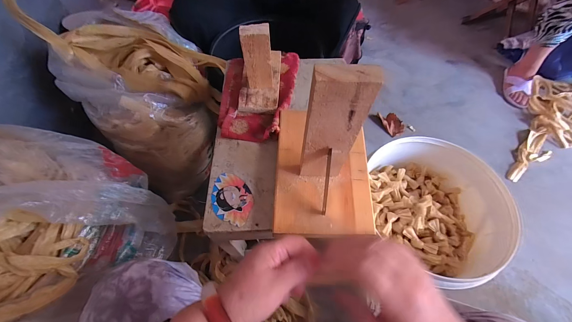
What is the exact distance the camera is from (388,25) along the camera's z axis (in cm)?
131.8

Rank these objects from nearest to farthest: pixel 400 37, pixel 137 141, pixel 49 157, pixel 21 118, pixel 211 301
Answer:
pixel 211 301 → pixel 49 157 → pixel 137 141 → pixel 21 118 → pixel 400 37

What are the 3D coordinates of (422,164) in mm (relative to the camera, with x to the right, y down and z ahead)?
(344, 9, 631)

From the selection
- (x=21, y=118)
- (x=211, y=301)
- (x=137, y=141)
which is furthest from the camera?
(x=21, y=118)

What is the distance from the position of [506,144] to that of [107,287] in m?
1.233

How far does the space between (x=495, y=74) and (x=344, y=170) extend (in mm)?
1148

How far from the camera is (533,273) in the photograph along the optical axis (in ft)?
2.392

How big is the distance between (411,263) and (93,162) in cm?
54.0

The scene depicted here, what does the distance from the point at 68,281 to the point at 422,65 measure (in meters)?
1.315

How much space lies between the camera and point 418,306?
21.3 cm

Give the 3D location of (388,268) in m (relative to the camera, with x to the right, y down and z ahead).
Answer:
(0.092, 0.097, 0.227)

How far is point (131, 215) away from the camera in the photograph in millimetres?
462

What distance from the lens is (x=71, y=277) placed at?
1.297ft

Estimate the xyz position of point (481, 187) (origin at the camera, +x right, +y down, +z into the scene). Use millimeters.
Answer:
(415, 56, 533)

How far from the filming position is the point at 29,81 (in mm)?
714

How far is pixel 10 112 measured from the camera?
0.661 meters

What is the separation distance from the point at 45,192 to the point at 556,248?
4.104 ft

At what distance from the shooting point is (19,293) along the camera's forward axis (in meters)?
0.386

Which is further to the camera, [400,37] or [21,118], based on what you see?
[400,37]

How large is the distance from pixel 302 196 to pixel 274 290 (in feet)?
0.490

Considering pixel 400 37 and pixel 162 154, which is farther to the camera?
pixel 400 37

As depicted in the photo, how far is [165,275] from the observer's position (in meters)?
0.359

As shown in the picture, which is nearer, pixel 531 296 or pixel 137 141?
pixel 137 141
